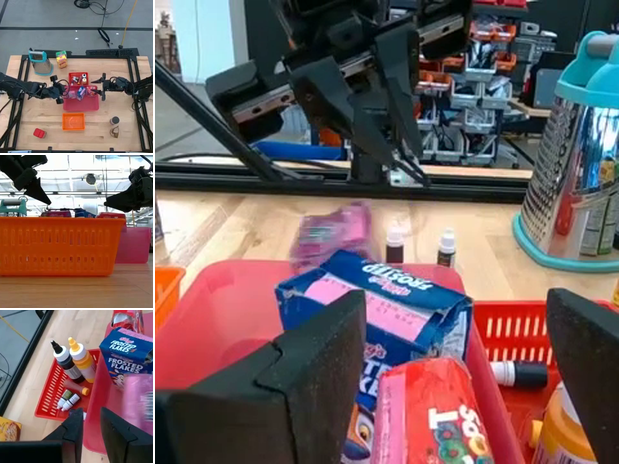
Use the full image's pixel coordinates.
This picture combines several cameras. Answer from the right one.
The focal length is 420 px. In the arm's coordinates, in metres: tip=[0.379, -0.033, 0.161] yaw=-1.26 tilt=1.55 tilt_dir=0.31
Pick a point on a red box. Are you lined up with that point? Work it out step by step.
Red box: pixel (432, 413)
Where the gripper would land if lowered vertically: (445, 399)
Gap right in the picture: about -0.004 m
Gap up in the picture: about -0.005 m
Picture right, in the arm's axes = (cos(yaw), sin(yaw)) = (cos(-1.26), sin(-1.26)) = (0.306, -0.952)
Picture up, in the arm's axes = (-sin(yaw), cos(yaw)) = (0.952, 0.306)
Move = gap right * picture right + gap up * picture up = -0.004 * (0.306, -0.952) + (-0.005) * (0.952, 0.306) = (-0.006, 0.002) m
Goal = tip + move = (0.379, -0.033) + (-0.006, 0.002) = (0.373, -0.031) m
Length of the move = sqrt((-0.006)^2 + 0.002^2) = 0.006 m
Lined up (within 0.02 m)? 0.006 < 0.02, so yes
